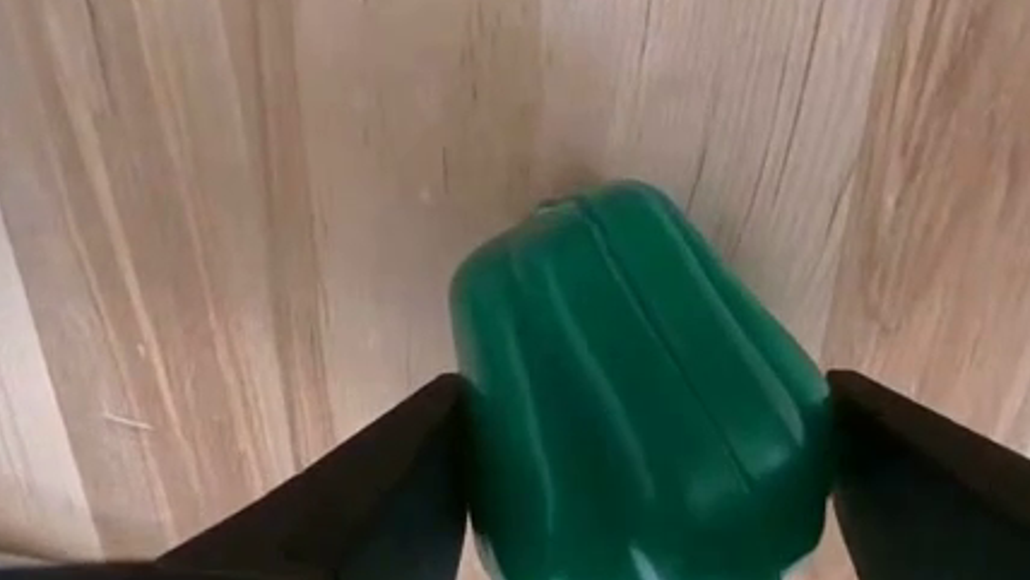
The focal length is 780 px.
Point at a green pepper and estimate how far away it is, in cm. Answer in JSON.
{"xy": [650, 472], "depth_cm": 8.2}
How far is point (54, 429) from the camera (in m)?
0.143
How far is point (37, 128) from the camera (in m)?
0.118
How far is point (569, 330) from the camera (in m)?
0.088
